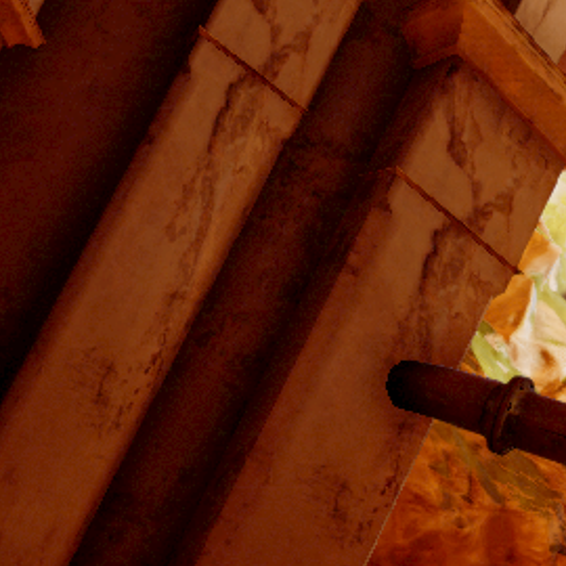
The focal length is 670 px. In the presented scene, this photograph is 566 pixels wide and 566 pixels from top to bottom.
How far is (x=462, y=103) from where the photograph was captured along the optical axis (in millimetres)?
7272

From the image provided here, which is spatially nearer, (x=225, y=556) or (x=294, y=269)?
(x=225, y=556)

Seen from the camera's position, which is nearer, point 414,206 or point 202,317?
point 202,317

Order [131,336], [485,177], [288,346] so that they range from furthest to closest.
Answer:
[485,177] > [288,346] > [131,336]

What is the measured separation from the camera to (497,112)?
7514mm

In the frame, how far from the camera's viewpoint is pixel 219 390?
6.65m

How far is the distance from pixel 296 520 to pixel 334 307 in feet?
7.02

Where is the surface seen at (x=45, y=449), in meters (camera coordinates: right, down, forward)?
(-2.04, 1.44, 5.49)

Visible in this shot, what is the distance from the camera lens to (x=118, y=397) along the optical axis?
19.0 ft

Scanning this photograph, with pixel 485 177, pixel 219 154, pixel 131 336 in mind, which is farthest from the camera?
pixel 485 177

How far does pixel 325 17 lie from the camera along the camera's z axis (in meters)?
6.78

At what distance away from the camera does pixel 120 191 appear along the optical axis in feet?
19.4

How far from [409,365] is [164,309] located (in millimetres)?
2537

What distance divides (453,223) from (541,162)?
4.63 feet

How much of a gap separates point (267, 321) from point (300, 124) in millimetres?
2010

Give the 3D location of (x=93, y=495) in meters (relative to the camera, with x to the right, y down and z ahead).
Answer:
(-1.69, 1.90, 5.65)

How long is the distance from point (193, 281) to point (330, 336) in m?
1.44

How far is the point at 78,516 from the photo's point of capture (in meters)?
5.59

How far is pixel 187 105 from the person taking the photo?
6.15 metres

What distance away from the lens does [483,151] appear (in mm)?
7431

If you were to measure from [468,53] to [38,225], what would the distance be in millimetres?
4509

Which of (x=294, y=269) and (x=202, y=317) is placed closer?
(x=202, y=317)

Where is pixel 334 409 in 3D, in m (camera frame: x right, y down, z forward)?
(0.50, 1.28, 6.57)
